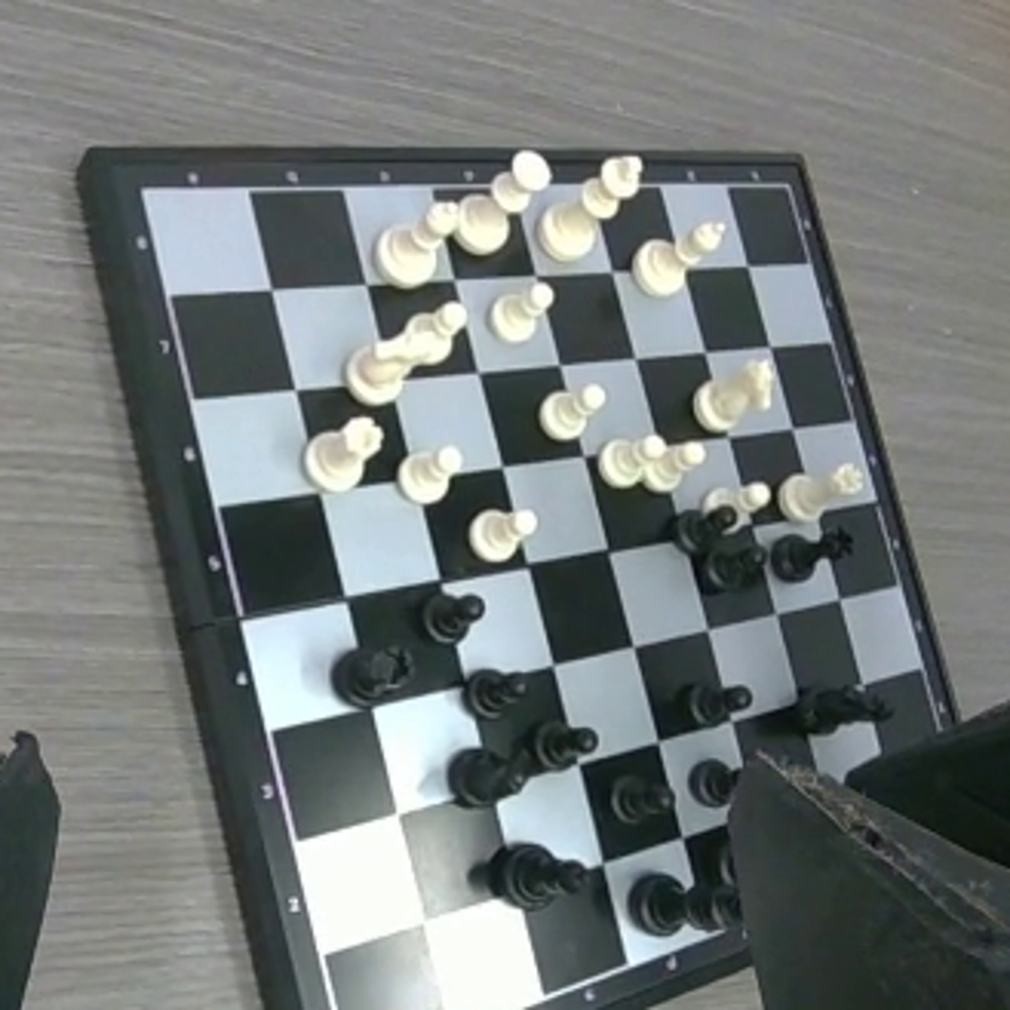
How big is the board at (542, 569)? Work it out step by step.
Actual span ≈ 27.8 cm
Edges: (448, 155), (642, 1005)
Apparent span = √((642 - 448)² + (1005 - 155)²) = 872 px
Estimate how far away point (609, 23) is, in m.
0.455
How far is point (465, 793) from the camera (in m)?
0.349
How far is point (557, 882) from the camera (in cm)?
33.5
